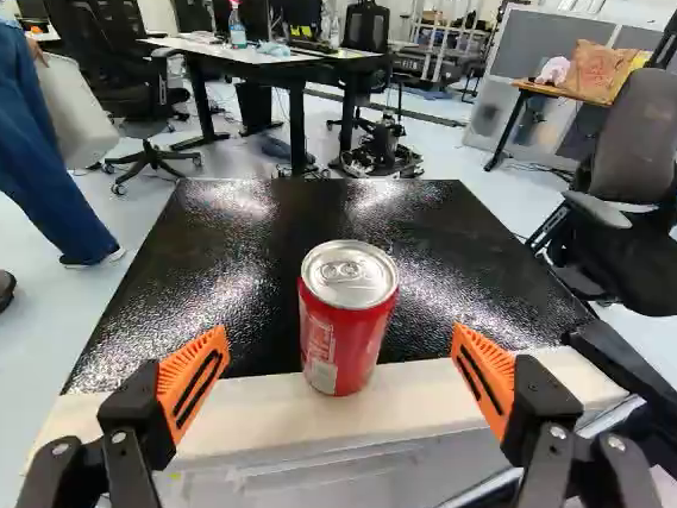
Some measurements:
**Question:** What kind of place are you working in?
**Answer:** An office or lab workspace

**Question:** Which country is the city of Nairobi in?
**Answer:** Kenya

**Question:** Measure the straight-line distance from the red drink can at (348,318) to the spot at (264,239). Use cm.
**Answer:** 22.2

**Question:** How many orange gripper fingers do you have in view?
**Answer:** There are two orange gripper fingers in view.

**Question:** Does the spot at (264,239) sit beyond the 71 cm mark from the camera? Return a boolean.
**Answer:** False

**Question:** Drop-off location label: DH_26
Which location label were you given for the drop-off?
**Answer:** The drop-off location label is DH_26.

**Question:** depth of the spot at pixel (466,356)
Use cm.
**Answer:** 15.4

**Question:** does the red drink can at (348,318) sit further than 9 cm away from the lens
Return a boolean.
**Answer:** True

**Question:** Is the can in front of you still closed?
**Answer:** Yes, the can's top looks unopened.

